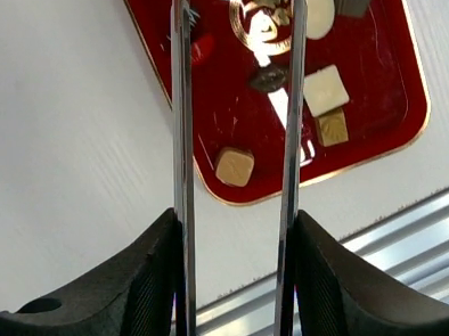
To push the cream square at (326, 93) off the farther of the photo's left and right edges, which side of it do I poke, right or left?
right
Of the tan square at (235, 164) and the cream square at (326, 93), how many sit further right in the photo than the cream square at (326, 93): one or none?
none
